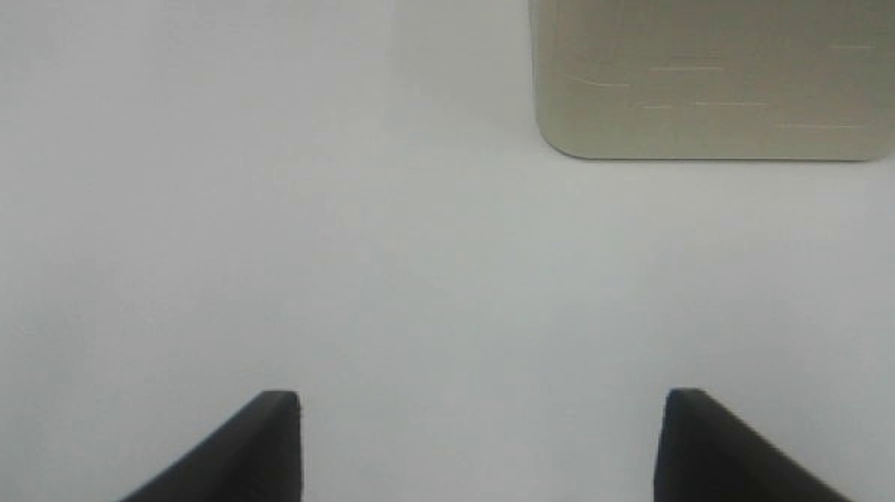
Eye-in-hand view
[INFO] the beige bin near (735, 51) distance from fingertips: 0.278 m
